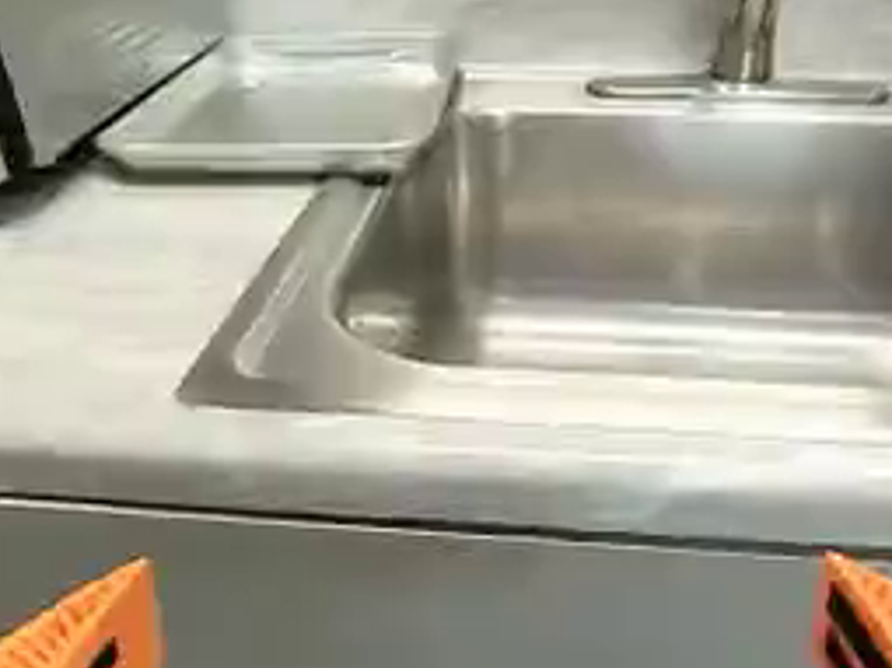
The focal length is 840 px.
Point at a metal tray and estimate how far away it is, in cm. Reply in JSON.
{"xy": [274, 103], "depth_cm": 72.6}
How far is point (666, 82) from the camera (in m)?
0.755
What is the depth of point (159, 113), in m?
0.638
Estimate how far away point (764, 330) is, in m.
0.773
